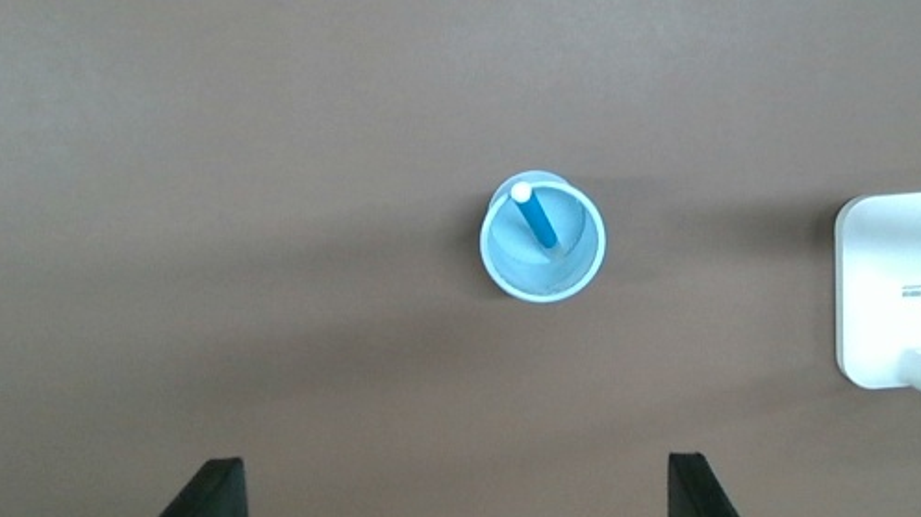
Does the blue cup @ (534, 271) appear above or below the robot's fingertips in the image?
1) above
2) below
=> 1)
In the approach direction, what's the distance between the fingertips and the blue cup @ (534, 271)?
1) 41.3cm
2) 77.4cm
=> 1)
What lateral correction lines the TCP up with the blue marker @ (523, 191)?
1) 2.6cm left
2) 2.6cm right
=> 2)
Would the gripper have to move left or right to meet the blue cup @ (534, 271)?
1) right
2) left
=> 1)
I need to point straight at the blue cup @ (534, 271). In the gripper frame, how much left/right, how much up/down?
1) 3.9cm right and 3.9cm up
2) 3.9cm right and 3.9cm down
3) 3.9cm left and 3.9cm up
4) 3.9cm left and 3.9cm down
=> 2)
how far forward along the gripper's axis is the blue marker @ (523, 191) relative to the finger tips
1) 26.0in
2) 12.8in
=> 2)
